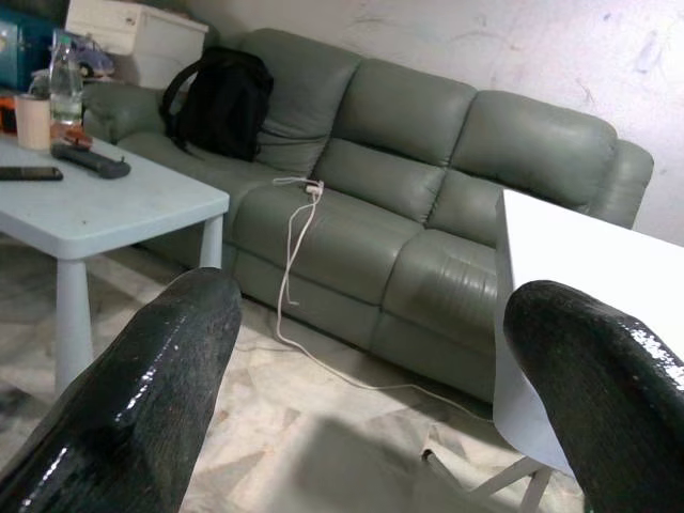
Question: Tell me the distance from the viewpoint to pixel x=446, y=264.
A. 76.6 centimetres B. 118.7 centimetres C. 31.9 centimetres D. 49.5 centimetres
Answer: B.

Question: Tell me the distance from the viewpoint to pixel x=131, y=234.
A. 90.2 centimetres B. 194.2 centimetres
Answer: A.

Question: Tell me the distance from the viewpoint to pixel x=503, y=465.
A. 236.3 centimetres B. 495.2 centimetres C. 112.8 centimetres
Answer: C.

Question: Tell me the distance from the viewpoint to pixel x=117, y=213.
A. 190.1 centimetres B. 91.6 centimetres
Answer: B.

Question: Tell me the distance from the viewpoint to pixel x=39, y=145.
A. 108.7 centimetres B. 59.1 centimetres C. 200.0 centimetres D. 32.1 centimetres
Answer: A.

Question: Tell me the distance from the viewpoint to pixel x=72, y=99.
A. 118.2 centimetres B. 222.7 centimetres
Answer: A.

